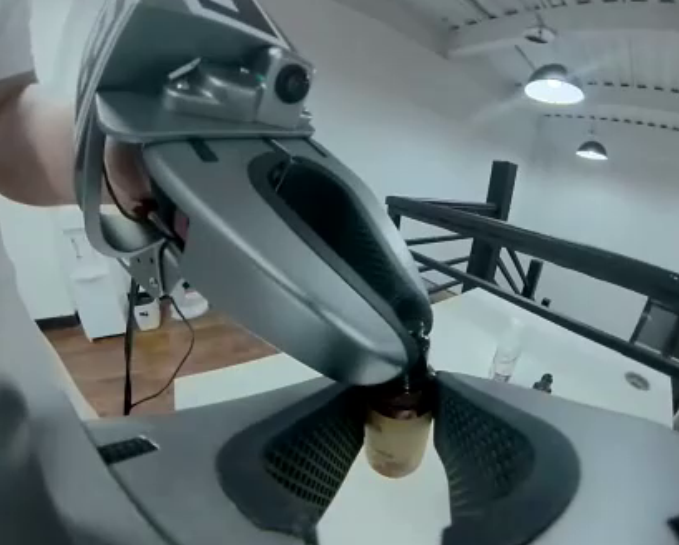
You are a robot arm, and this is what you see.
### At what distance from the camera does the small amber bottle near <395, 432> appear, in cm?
Roughly 10.7 centimeters.

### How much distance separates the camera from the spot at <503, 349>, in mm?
317 millimeters.

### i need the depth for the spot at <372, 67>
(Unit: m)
2.027 meters or so.

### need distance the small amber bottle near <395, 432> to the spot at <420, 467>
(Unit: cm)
My estimate is 23.7 centimeters.

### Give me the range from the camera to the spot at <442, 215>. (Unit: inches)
Approximately 34.8 inches.

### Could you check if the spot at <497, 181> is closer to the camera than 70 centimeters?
no

